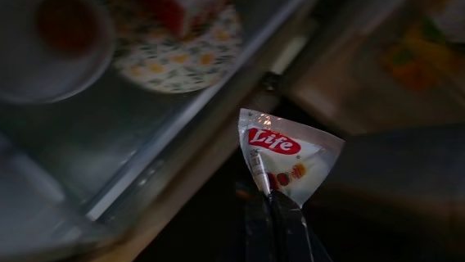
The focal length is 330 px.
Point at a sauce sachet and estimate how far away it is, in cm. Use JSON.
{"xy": [285, 159], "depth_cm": 12.3}
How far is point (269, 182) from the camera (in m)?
0.12
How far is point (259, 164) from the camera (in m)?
0.12
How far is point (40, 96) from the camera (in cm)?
31.3
